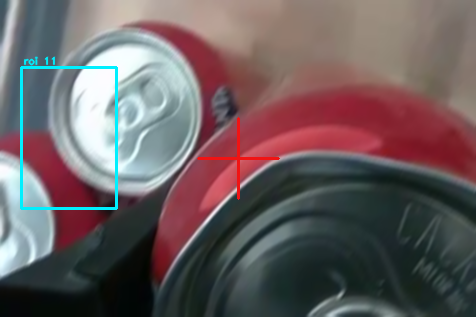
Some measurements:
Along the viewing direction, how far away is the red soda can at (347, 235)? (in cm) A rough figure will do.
7 centimetres
